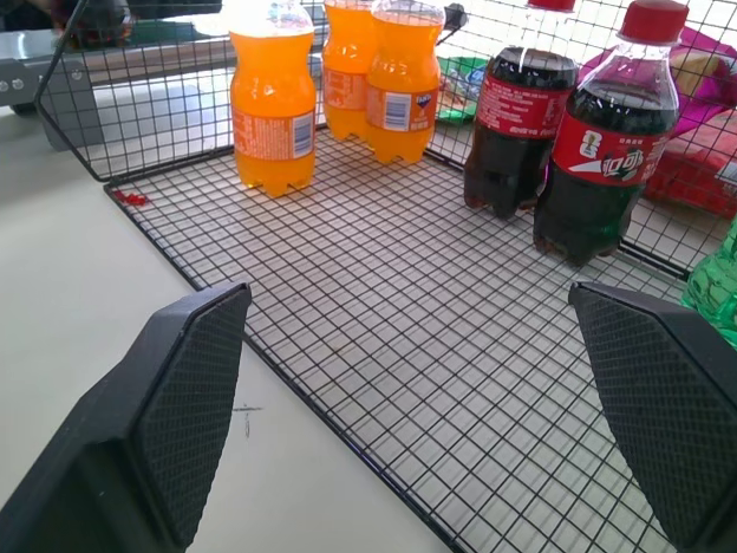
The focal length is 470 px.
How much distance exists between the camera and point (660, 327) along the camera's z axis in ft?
0.233

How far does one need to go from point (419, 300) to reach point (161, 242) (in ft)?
0.567

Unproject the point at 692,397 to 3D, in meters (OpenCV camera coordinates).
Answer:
(0.045, 0.017, 0.064)

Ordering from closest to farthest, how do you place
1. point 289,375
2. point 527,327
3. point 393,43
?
point 289,375 < point 527,327 < point 393,43

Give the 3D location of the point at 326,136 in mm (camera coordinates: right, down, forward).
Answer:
(-40, -137, 456)

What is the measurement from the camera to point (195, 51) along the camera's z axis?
17.23 inches

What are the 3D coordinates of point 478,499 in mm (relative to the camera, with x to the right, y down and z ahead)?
(46, 93, 194)

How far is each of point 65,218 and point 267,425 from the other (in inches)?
8.78

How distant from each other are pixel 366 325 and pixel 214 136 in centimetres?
26.9

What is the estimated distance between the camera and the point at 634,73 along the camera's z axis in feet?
0.820

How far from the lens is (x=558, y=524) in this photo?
189 mm

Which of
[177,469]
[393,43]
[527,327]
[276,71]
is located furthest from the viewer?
[393,43]

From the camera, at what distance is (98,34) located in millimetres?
399

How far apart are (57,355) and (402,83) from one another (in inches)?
11.69

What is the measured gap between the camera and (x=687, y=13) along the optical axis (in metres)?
0.234

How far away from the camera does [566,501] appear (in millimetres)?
196

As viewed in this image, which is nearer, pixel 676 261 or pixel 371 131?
pixel 676 261

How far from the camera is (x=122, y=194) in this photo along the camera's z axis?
0.344 meters

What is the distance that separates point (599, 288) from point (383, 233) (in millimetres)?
251

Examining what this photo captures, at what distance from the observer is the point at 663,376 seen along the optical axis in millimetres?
70

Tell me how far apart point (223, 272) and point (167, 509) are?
23.6cm

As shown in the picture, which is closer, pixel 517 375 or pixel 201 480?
pixel 201 480

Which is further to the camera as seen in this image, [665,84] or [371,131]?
[371,131]
